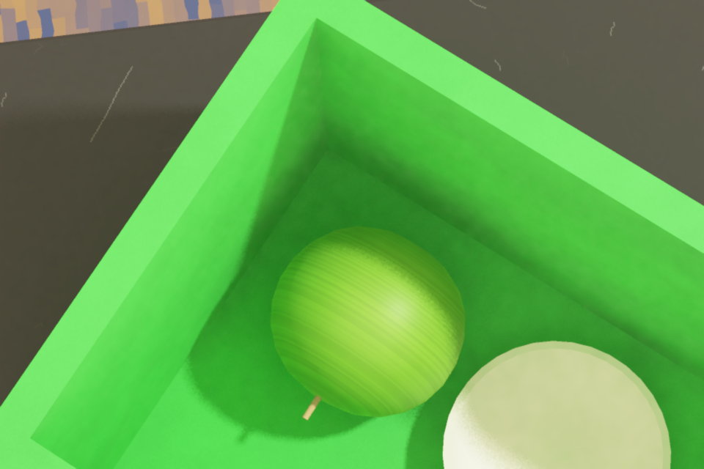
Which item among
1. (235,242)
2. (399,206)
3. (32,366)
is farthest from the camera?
(399,206)

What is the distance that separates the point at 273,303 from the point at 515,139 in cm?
15.2

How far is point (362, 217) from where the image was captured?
87.6 cm

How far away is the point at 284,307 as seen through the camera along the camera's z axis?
807 mm

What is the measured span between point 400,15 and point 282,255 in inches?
4.59

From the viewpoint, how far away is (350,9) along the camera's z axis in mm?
721

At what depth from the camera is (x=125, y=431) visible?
2.731 feet

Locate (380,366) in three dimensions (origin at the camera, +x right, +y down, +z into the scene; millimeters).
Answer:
(11, 50, 793)

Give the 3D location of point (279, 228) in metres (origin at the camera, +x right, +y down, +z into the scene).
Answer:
(-0.030, -0.003, 0.875)

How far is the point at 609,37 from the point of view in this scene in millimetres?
896

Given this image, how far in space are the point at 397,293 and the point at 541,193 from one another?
7.5cm

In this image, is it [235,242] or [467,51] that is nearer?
[235,242]

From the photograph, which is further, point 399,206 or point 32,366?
point 399,206

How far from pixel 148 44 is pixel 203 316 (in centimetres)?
12.9

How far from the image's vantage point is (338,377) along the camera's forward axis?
0.797 metres

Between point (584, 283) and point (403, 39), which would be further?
point (584, 283)

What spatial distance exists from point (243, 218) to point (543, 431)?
0.154 meters

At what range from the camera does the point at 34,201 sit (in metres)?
0.882

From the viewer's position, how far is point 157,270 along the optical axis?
0.719 m

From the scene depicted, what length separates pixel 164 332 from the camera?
0.790 m

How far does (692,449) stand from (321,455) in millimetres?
150

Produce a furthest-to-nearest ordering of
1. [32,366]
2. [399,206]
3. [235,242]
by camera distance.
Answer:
[399,206]
[235,242]
[32,366]

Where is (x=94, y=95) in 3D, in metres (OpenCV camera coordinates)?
(-0.109, -0.059, 0.893)
